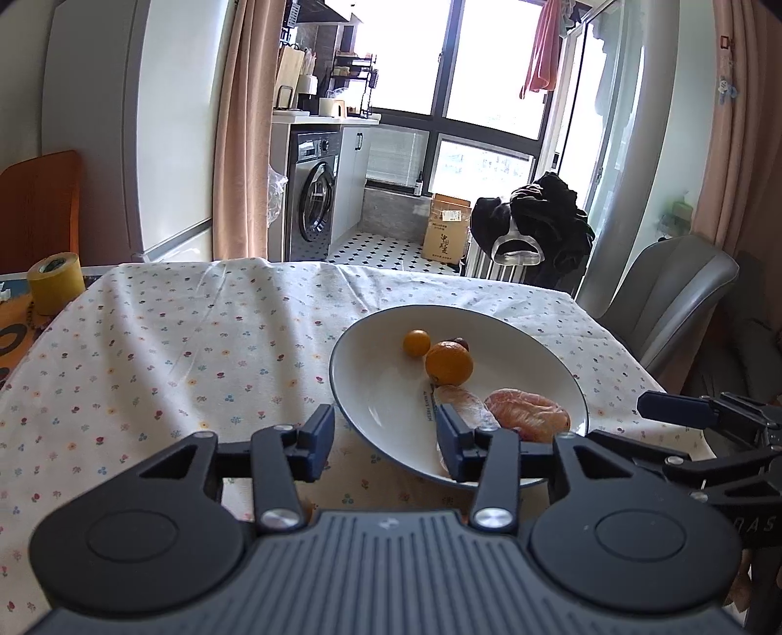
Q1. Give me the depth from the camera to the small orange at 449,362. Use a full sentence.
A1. The small orange at 449,362 appears at a camera distance of 28.8 centimeters.

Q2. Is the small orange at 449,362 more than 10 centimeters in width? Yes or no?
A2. no

